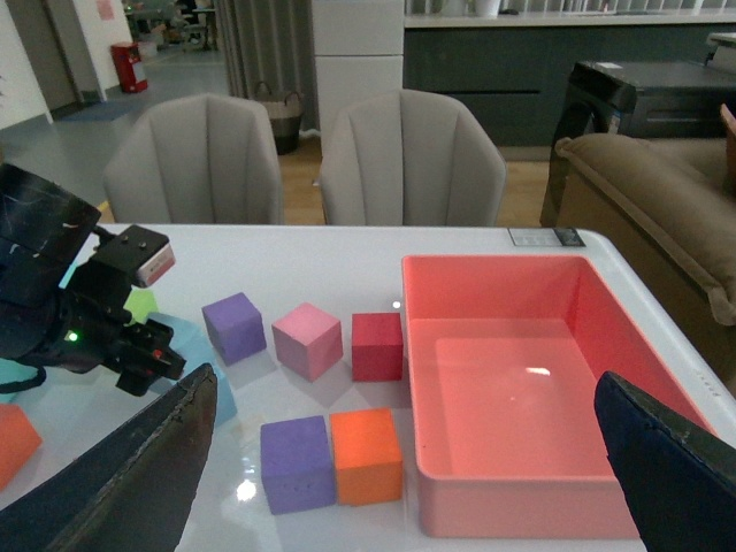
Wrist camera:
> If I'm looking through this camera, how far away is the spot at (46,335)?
The spot at (46,335) lies at roughly 0.309 m from the camera.
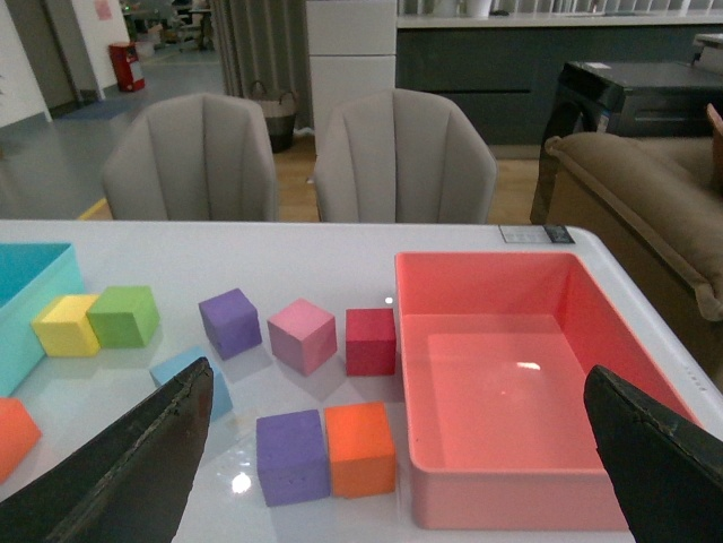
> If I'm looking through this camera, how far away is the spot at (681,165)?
The spot at (681,165) lies at roughly 1.378 m from the camera.
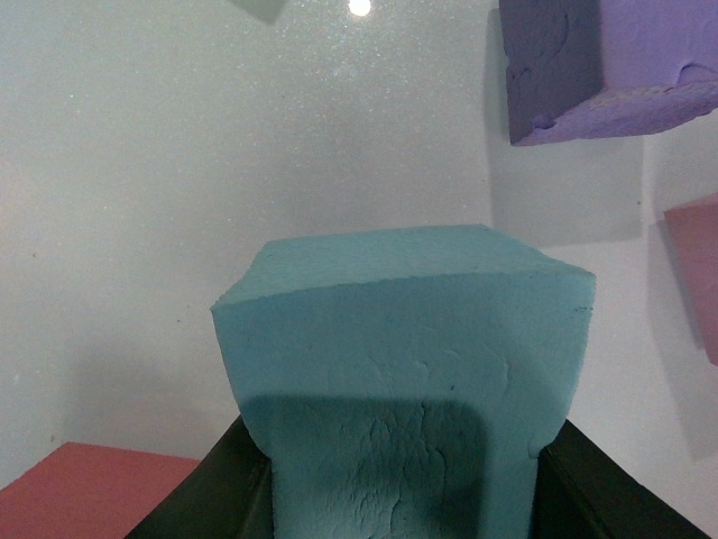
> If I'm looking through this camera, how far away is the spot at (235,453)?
The spot at (235,453) lies at roughly 0.070 m from the camera.
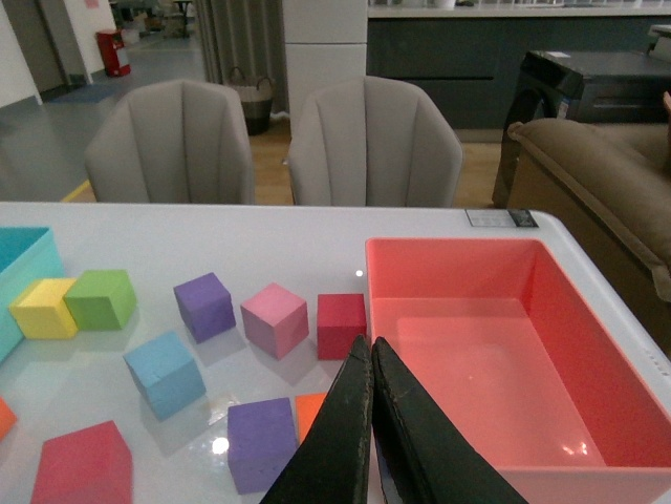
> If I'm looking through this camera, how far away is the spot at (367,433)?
The spot at (367,433) lies at roughly 0.070 m from the camera.
